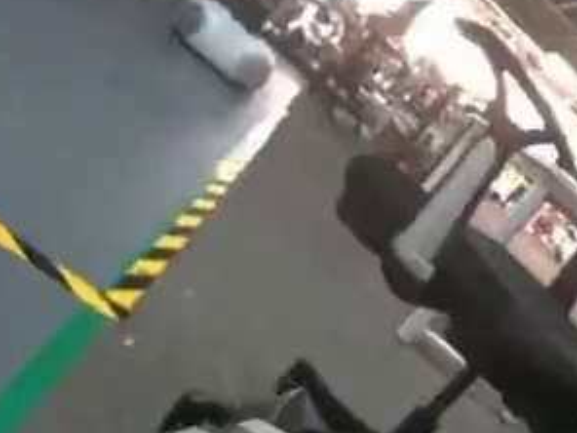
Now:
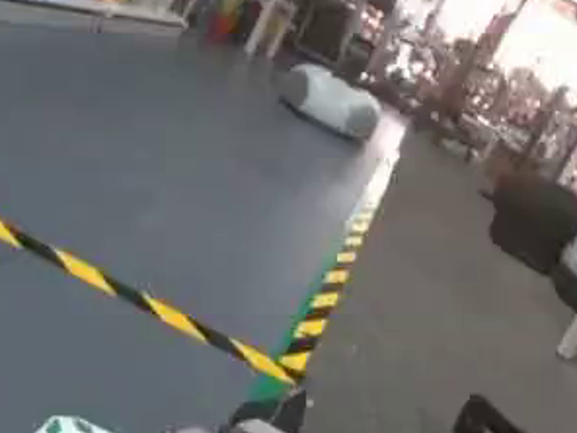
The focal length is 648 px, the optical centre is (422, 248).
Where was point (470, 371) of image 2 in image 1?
[303, 336]
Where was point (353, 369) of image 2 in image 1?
[184, 316]
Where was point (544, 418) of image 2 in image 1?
[367, 392]
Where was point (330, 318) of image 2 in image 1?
[171, 261]
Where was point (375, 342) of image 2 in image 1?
[214, 293]
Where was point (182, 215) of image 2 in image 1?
[28, 124]
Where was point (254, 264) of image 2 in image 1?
[100, 191]
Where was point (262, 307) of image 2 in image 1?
[98, 236]
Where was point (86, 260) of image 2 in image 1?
out of view
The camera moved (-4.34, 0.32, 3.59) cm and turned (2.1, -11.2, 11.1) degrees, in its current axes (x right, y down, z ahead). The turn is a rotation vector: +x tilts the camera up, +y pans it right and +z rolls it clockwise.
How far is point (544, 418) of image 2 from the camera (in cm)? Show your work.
Match in image 1: (367, 392)
Lens distortion: small
Corrected for the turn = (367, 392) rotated by (-2.1, 11.2, -11.1) degrees = (525, 414)
Shift in x = 525 - 544 = -19 px
Pixels from centre = 525 - 422 = 103 px
Depth = (focal length × move right - pixels from centre × move ahead) / shift = (648 × (-4.34) - 103 × 3.59) / (-19) = (-2812.32 - 369.77) / (-19) = -3182.09 / (-19) = 167.5 cm
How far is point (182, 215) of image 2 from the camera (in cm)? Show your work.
Match in image 1: (28, 124)
Lens distortion: small
Corrected for the turn = (28, 124) rotated by (-2.1, 11.2, -11.1) degrees = (173, 218)
Shift in x = 173 - 182 = -9 px, too small to triangulate
Estimated depth ≈ 167.6 cm
